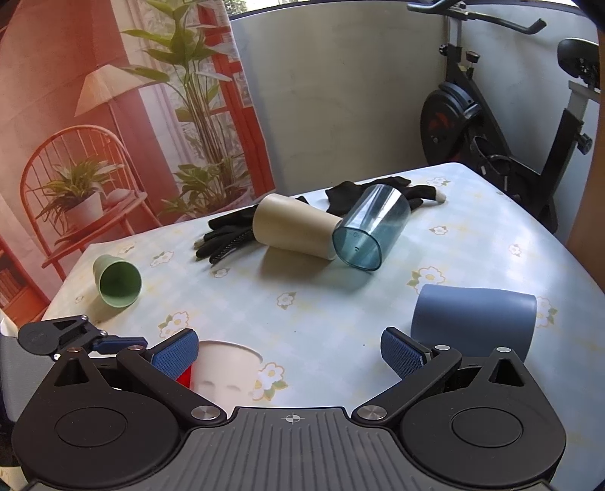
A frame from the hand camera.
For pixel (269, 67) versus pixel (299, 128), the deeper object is pixel (299, 128).
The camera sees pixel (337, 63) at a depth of 41.4 inches.
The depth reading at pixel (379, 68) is 41.9 inches.
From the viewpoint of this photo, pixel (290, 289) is 13.0 inches away.
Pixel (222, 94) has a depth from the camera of 33.6 inches.
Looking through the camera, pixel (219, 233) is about 17.1 inches away.
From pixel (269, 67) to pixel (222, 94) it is 14.6 inches.
